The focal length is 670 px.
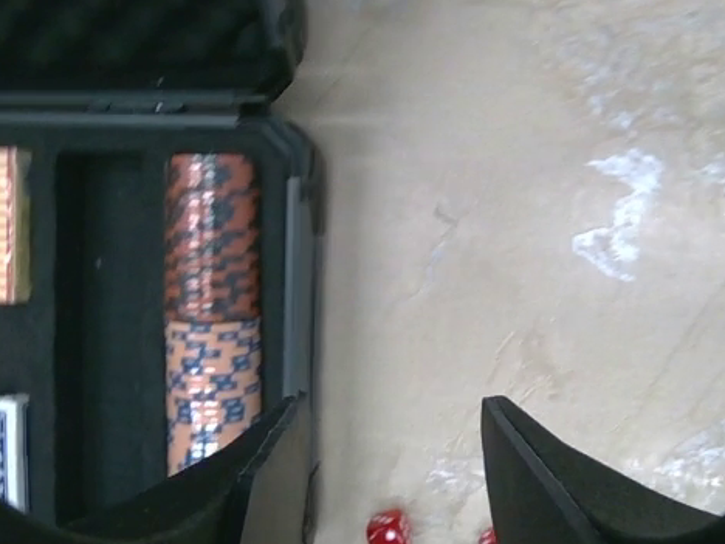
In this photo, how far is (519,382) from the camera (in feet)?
1.055

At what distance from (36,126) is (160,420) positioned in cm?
13.8

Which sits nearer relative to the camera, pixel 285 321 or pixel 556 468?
pixel 556 468

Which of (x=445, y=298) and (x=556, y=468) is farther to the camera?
(x=445, y=298)

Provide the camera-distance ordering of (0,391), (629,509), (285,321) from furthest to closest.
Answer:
(0,391) > (285,321) > (629,509)

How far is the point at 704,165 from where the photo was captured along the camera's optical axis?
29.7 cm

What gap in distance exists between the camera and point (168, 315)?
0.281 metres

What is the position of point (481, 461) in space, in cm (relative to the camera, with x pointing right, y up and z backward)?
(5.8, -9.2, -32.9)

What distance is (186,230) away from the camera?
0.272m

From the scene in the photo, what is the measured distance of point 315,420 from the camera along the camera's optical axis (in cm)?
34.2

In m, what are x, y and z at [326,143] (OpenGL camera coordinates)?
(-0.017, 0.063, -0.329)

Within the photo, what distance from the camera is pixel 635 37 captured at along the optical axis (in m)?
0.297

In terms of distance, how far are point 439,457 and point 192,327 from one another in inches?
5.45

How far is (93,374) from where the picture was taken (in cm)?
32.5

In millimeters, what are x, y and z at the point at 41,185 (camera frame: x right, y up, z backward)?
(-140, 38, -300)

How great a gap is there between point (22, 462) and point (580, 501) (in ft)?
0.956

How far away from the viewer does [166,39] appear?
0.912ft

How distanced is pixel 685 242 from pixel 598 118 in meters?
0.070

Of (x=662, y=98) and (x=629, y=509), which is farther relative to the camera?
(x=662, y=98)

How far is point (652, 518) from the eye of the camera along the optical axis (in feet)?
0.246

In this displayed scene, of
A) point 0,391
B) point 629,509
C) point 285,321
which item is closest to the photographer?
point 629,509

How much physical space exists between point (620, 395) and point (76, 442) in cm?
25.5

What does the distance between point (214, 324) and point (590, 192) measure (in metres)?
0.179
